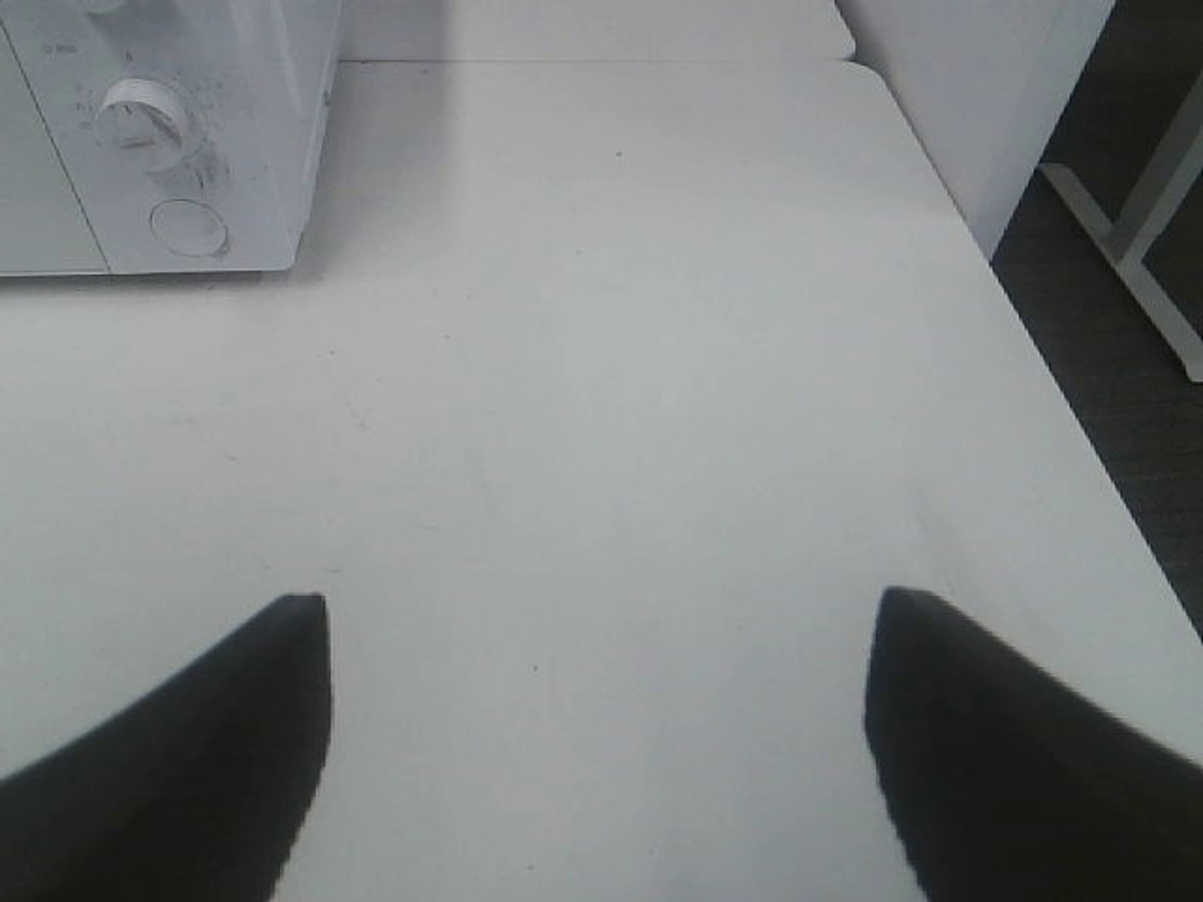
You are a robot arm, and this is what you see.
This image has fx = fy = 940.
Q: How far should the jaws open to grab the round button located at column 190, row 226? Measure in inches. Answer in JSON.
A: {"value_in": 1.4}
